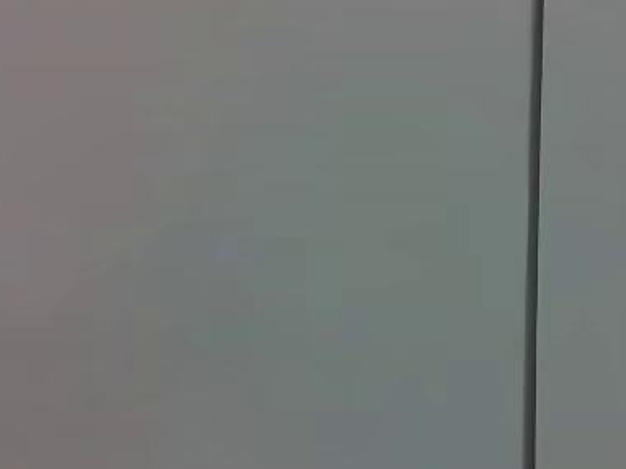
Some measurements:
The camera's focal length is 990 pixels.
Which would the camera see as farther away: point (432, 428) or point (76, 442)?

Point (76, 442)

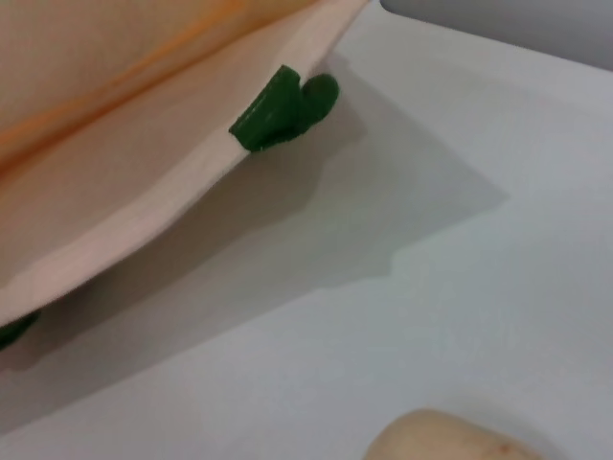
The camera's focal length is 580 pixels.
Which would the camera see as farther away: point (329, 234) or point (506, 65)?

Point (506, 65)

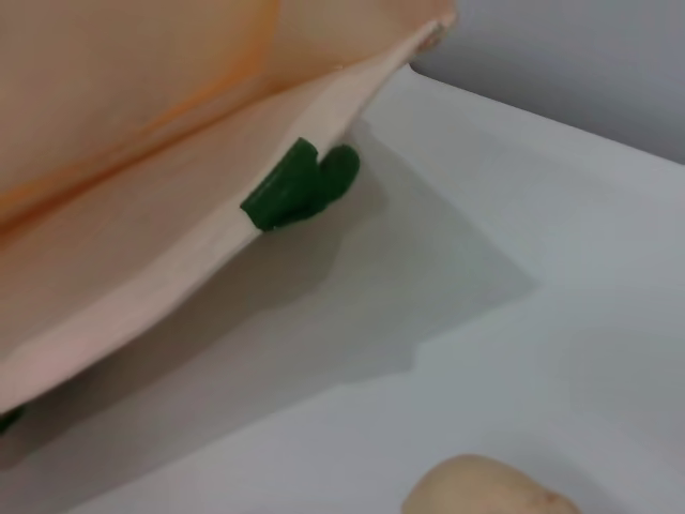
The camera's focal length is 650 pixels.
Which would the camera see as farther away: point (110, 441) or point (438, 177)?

Point (438, 177)

